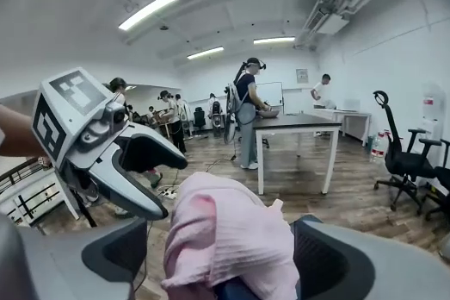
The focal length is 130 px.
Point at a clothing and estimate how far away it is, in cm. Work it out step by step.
Position in the image: (246, 115)
Endpoints: (246, 102), (247, 166)
Apparent size = √((247 - 246)² + (166 - 102)²) = 64 px
True size ≈ 91.3 cm
Distance from the camera = focal length × true size / apparent size = 130 × 91.3 / 64 = 185.5 cm
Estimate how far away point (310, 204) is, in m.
1.057
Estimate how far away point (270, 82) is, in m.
4.090
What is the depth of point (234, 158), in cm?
234.1
